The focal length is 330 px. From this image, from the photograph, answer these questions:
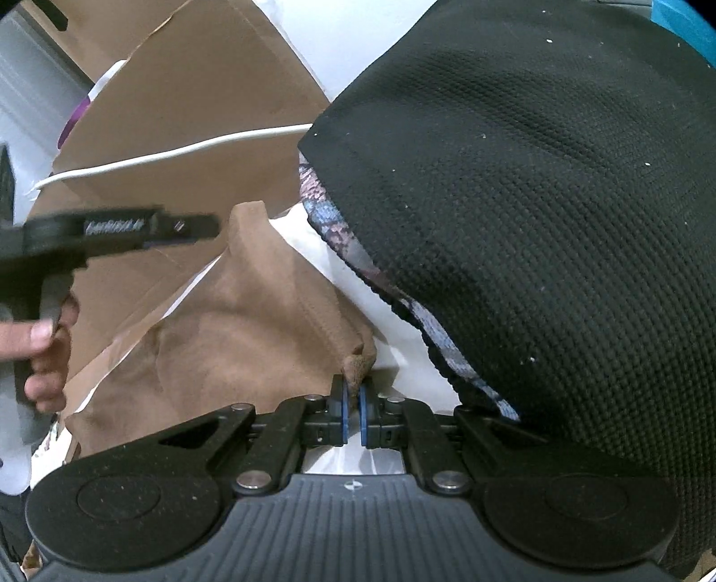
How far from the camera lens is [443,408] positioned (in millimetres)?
131

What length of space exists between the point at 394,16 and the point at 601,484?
0.968ft

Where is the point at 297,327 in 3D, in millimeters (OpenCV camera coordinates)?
(-31, 19, 171)

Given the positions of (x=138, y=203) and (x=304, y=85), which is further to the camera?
(x=138, y=203)

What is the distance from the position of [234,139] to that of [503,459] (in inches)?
10.47

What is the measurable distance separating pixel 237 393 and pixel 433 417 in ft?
0.443

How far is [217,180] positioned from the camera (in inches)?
10.41

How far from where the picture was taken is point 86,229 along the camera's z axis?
0.406 feet

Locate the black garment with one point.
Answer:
(560, 251)

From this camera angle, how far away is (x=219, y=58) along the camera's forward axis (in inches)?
7.22

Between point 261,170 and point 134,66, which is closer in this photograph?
point 134,66

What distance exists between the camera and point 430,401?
0.443 ft

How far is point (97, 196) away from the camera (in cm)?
23.8

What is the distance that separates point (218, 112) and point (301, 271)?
0.150 meters

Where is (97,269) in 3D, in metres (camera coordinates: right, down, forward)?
(-0.303, -0.028, 0.305)

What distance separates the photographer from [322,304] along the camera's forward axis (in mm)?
165

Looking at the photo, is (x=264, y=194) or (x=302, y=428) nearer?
(x=302, y=428)

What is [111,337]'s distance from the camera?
0.390 m
